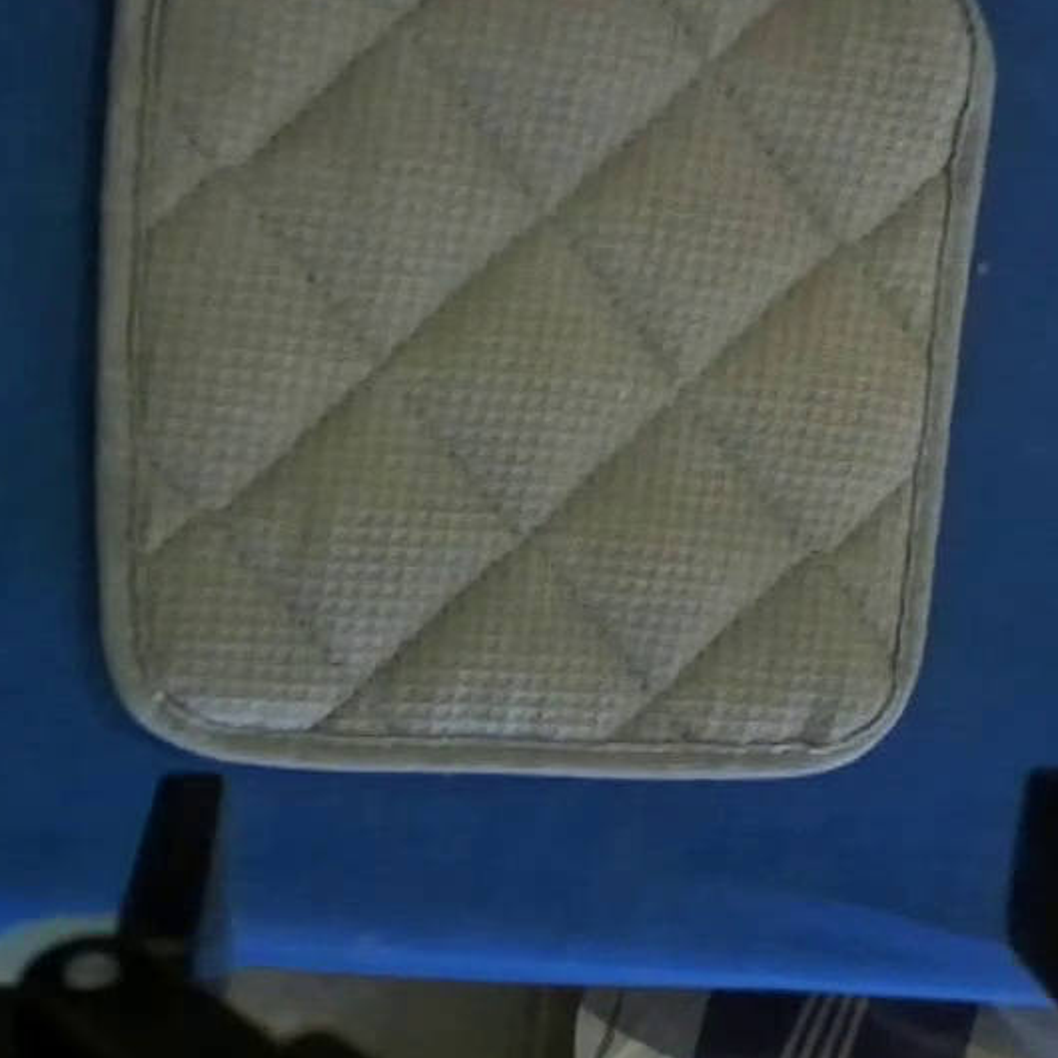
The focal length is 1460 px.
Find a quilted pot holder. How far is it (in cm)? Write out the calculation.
Position in the image: (543, 340)
Opposite edges: (98, 328), (958, 350)
Size in the image = sqrt((958 - 98)^2 + (350 - 328)^2) = 860 px
True size ≈ 20.9 cm
Distance = focal length * true size / size in the image = 1460 * 20.9 / 860 = 35.5 cm
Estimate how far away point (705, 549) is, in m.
0.353
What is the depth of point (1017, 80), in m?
0.359
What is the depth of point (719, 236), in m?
0.344
